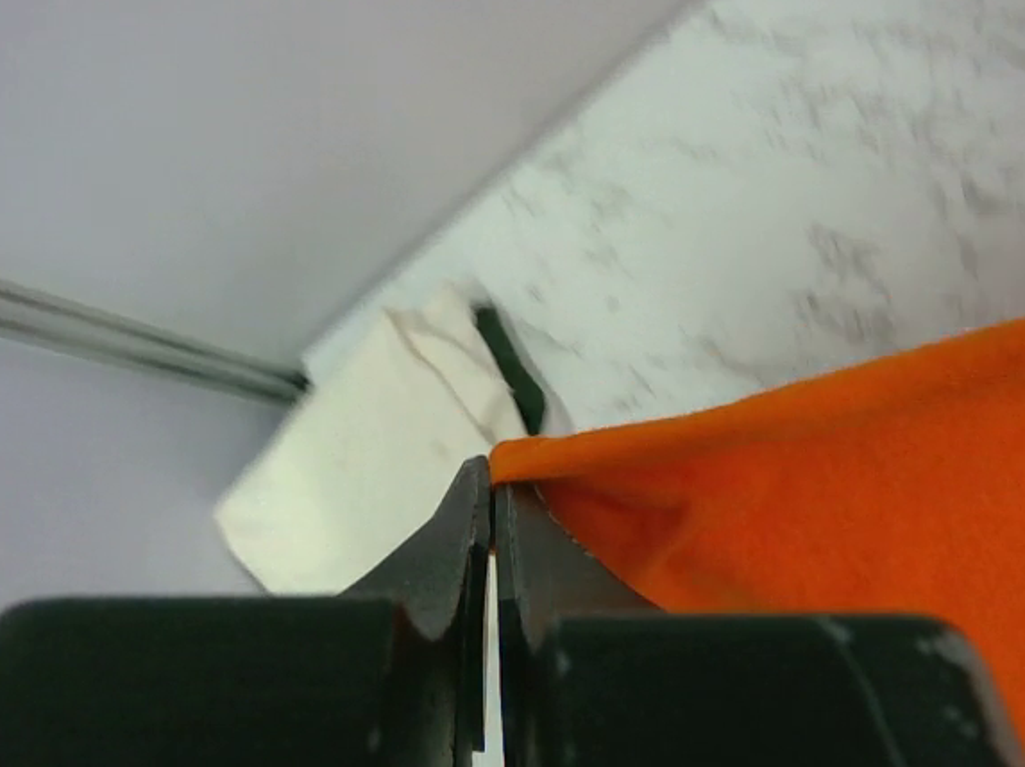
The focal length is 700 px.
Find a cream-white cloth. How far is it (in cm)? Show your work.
Pixel: (358, 465)
Endpoints: (241, 562), (485, 346)
Apparent size = √((485 − 241)² + (562 − 346)²) = 326 px
True size ≈ 26.2 cm
Depth = focal length × true size ÷ apparent size = 700 × 26.2 ÷ 326 = 56.3 cm
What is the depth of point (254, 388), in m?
0.696
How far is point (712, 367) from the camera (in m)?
0.492
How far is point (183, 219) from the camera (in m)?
0.530
